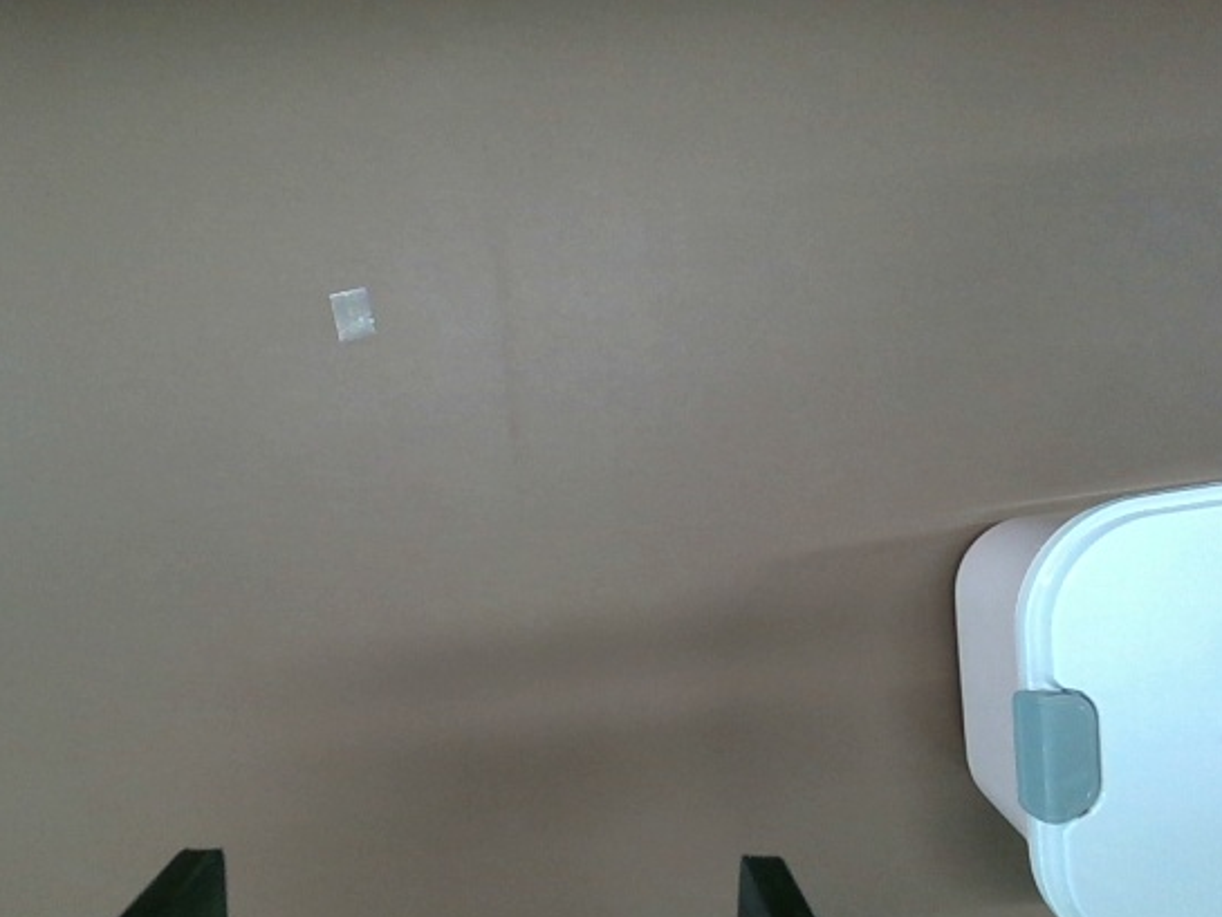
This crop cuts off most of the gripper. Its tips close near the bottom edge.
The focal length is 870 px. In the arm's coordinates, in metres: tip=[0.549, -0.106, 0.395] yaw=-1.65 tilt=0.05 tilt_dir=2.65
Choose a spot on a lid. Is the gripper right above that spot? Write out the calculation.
Lid: pixel (1133, 608)
Going straight down, the gripper lands at: (538, 557)
Error right in the image ≈ 0.284 m
Error up in the image ≈ -0.008 m
Image right, in the arm's axes = (cos(yaw), sin(yaw)) = (cos(-1.65), sin(-1.65)) = (-0.079, -0.997)
Image up, in the arm's axes = (-sin(yaw), cos(yaw)) = (0.997, -0.079)
Move = error right · image right + error up · image up = 0.284 · (-0.079, -0.997) + (-0.008) · (0.997, -0.079) = (-0.030, -0.283) m
New position = tip + move = (0.549, -0.106) + (-0.030, -0.283) = (0.519, -0.389) m
Length of the move = √((-0.030)² + (-0.283)²) = 0.285 m
Lined up (within 0.02 m)? 0.285 ≥ 0.02, so no
